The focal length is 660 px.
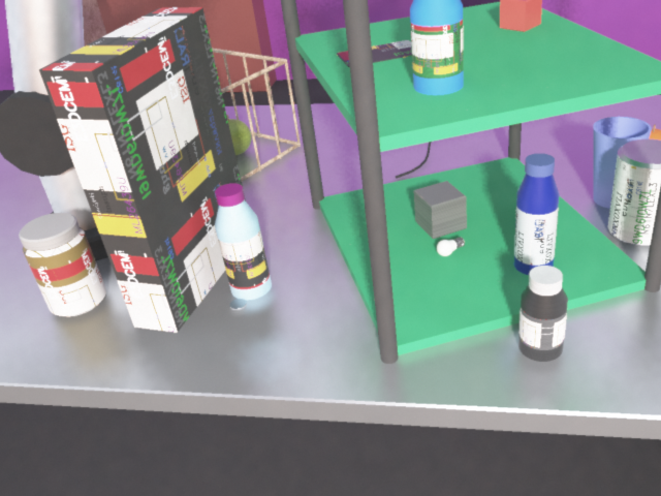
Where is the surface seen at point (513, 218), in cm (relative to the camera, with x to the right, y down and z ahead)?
(23.5, -3.8, 83.4)

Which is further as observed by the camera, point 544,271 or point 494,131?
point 494,131

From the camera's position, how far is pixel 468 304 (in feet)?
2.31

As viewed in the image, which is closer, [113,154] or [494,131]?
[113,154]

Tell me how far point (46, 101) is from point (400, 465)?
925 millimetres

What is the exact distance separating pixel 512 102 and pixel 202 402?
0.41 m

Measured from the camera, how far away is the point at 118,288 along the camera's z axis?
2.734ft

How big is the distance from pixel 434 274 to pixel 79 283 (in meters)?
0.41

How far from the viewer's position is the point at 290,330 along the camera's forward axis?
725 mm

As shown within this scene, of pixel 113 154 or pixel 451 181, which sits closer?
pixel 113 154

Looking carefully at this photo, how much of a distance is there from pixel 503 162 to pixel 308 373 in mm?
480

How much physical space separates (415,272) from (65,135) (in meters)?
0.39

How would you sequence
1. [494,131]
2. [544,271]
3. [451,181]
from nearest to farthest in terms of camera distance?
[544,271] → [451,181] → [494,131]

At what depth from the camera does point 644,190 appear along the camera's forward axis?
0.73 metres

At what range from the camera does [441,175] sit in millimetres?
954

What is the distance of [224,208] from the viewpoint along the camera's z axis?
72.7 centimetres

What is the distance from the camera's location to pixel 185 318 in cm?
75.9

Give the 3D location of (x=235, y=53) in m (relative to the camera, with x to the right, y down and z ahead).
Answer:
(-0.155, -0.321, 1.103)

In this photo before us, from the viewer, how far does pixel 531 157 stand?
0.68 m

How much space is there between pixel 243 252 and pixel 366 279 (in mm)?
143

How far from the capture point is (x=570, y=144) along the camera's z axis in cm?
101.7

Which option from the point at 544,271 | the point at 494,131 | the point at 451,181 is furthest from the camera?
the point at 494,131

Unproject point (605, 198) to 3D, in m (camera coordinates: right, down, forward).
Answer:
(0.361, -0.064, 0.845)
